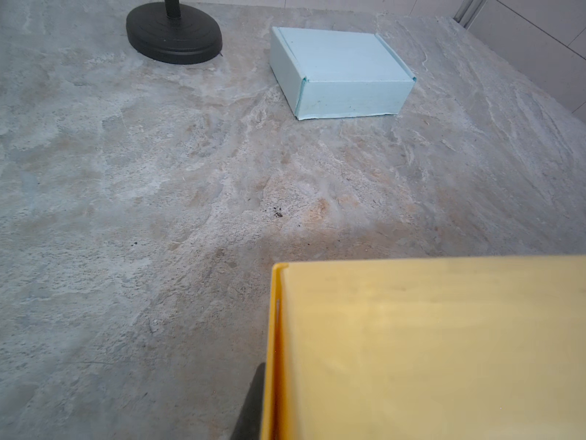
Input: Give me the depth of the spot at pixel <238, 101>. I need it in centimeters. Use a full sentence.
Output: From where the picture was taken, the spot at pixel <238, 101> is about 29.0 centimeters away.
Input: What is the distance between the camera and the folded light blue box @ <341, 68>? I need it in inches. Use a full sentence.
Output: From where the picture was taken, the folded light blue box @ <341, 68> is about 11.5 inches away.
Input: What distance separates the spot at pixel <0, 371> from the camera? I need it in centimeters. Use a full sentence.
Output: The spot at pixel <0, 371> is at a depth of 12.1 centimeters.
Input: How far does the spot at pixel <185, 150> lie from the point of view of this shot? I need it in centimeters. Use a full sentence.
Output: The distance between the lens and the spot at pixel <185, 150> is 23.3 centimeters.
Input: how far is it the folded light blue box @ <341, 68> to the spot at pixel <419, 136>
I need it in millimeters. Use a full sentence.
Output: The segment joining the folded light blue box @ <341, 68> and the spot at pixel <419, 136> has a length of 131 millimeters.
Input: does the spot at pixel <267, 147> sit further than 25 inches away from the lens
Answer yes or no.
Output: no
